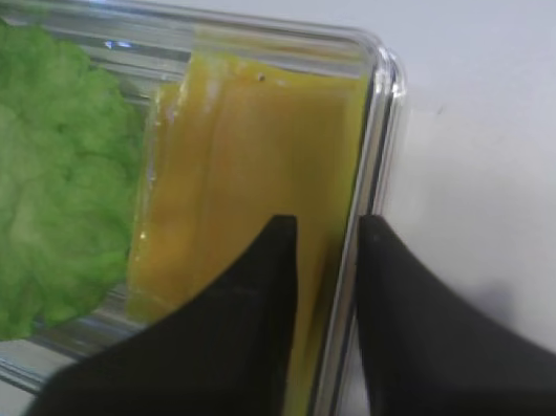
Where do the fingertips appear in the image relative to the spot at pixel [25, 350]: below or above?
above
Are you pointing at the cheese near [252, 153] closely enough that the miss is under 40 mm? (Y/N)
Y
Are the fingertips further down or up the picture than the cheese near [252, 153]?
down
